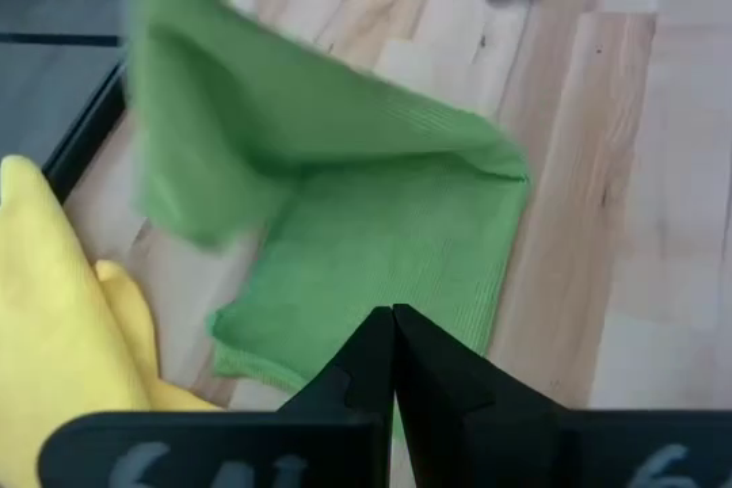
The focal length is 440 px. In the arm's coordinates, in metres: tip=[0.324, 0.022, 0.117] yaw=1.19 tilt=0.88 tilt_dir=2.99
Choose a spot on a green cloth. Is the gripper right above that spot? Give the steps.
Green cloth: pixel (373, 164)
Spot straight below the gripper: (436, 405)
Offset right in the picture ≈ -0.025 m
Offset up in the picture ≈ 0.145 m
Picture right, in the arm's axes = (cos(yaw), sin(yaw)) = (cos(1.19), sin(1.19)) = (0.372, 0.928)
Picture up, in the arm's axes = (-sin(yaw), cos(yaw)) = (-0.928, 0.372)
Move = offset right · picture right + offset up · picture up = -0.025 · (0.372, 0.928) + 0.145 · (-0.928, 0.372) = (-0.144, 0.031) m
Target = tip + move = (0.324, 0.022) + (-0.144, 0.031) = (0.180, 0.053) m
Distance to move = √((-0.144)² + 0.031²) = 0.147 m
Lined up (within 0.02 m)? 0.147 ≥ 0.02, so no
